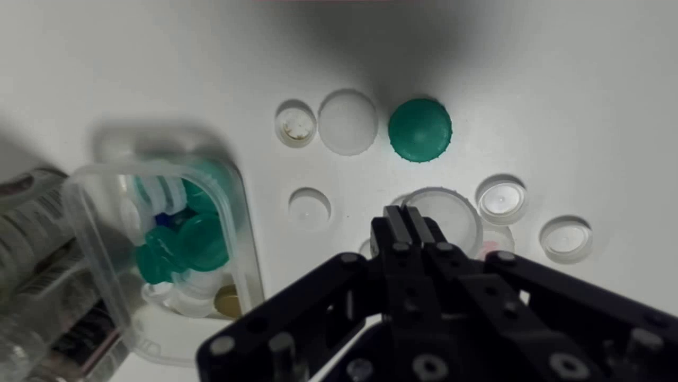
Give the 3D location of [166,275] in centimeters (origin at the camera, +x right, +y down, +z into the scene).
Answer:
(-13.8, 7.0, 30.1)

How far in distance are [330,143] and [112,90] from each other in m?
0.161

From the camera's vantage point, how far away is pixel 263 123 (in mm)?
252

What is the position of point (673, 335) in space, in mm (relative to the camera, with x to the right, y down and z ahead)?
(81, 34, 87)

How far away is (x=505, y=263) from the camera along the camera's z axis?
0.120 metres

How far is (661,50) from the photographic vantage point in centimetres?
19.7

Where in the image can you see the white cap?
(450,219)

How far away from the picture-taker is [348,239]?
0.928 ft

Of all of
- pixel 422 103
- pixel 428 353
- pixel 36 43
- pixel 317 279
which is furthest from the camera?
pixel 36 43

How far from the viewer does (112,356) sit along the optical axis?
0.310 meters

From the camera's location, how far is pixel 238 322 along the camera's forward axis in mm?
93

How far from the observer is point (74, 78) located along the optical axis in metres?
0.260

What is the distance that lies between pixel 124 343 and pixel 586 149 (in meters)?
0.395

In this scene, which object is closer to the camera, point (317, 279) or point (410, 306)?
point (410, 306)

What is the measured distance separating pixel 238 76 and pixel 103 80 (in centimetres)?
10.2

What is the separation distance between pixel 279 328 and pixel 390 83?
17.7 centimetres

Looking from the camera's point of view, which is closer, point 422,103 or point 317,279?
point 317,279

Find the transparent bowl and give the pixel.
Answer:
(143,168)

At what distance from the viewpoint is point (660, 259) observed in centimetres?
25.1
